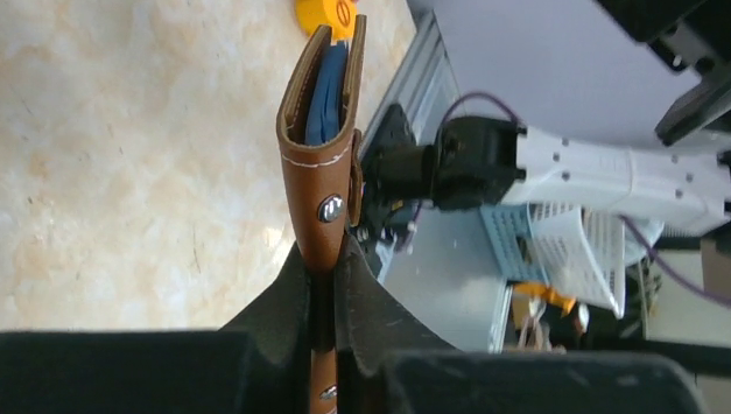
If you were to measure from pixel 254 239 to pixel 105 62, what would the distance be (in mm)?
171

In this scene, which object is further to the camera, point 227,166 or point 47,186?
point 227,166

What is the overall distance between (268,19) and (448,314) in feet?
1.63

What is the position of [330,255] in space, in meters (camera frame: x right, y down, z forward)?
(-0.008, 0.011, 0.117)

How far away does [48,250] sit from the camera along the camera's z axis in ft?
0.83

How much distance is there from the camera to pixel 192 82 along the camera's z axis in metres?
0.34

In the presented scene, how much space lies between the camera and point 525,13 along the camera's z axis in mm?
704

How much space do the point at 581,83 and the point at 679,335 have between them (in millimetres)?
4245

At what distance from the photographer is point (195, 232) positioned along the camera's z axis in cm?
34.1

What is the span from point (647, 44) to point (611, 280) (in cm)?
80.6

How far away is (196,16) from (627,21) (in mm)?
272

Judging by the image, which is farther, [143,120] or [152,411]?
[143,120]

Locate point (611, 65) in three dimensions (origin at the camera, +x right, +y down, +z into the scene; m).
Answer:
(0.344, -0.199, 0.722)

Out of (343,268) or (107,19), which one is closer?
(343,268)

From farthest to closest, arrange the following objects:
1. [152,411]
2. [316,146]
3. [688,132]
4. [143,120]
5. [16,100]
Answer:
1. [143,120]
2. [16,100]
3. [688,132]
4. [316,146]
5. [152,411]

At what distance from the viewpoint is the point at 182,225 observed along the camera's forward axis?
33.1 centimetres

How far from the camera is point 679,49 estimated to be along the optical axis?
0.680 feet

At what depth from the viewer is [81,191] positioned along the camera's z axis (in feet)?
0.88

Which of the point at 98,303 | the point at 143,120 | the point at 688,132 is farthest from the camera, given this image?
the point at 143,120

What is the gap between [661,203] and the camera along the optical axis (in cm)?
47.9

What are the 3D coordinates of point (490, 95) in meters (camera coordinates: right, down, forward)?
(0.197, -0.179, 0.813)

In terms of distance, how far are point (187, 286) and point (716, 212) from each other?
1.499 feet

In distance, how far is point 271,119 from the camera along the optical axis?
1.363ft
